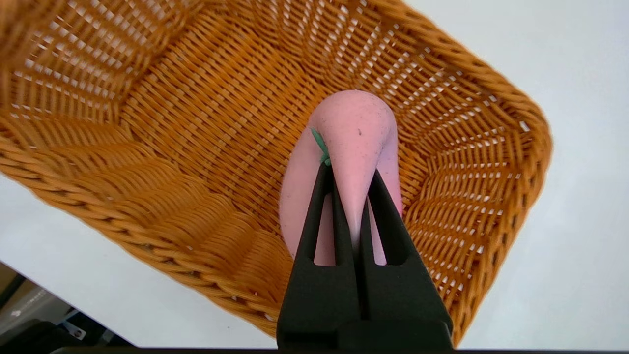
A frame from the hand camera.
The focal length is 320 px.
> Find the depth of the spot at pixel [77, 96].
Its depth is about 22.3 centimetres.
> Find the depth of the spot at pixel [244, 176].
Its depth is about 26.0 centimetres.
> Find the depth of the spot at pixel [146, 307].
Its depth is about 24.8 centimetres.
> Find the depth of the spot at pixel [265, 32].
Its depth is about 26.9 centimetres.
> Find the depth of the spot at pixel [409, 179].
Its depth is about 27.8 centimetres.
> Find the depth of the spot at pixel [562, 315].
Its depth is about 29.5 centimetres.
